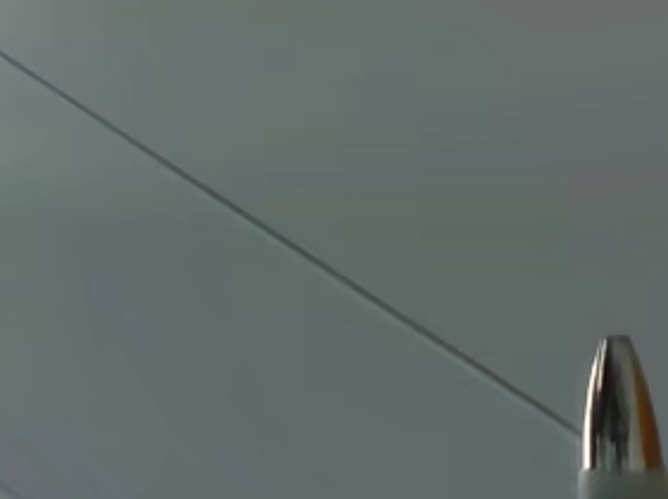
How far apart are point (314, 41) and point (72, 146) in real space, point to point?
187 mm
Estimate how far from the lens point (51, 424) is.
862 mm
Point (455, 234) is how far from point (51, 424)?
408 mm
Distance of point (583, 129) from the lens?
469 mm
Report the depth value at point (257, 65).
552 mm
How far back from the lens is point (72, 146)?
671 mm
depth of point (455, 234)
534 mm
